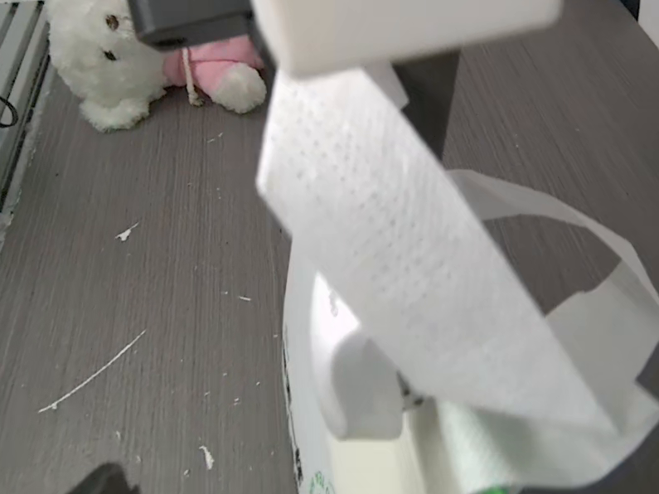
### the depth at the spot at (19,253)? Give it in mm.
The spot at (19,253) sits about 526 millimeters away.

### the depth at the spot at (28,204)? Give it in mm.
The spot at (28,204) sits about 558 millimeters away.

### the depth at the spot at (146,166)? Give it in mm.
The spot at (146,166) sits about 575 millimeters away.

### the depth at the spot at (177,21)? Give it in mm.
The spot at (177,21) sits about 122 millimeters away.

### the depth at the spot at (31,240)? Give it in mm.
The spot at (31,240) sits about 533 millimeters away.

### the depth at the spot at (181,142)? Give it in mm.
The spot at (181,142) sits about 590 millimeters away.

